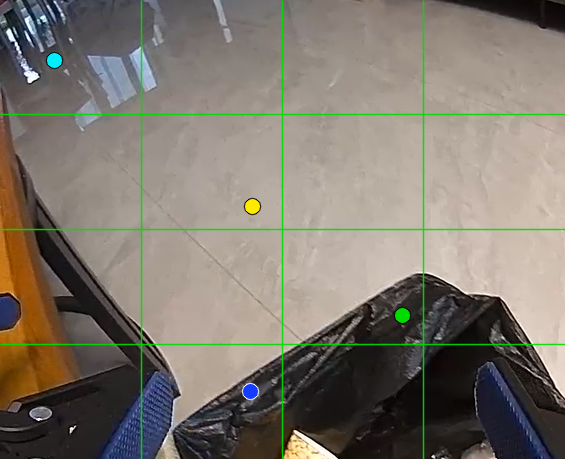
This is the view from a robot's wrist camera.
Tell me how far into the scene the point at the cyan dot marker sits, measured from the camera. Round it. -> around 97 inches
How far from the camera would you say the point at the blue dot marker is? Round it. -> around 18 inches
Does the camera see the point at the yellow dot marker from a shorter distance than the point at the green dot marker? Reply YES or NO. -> NO
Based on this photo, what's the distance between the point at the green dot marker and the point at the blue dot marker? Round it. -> around 7 inches
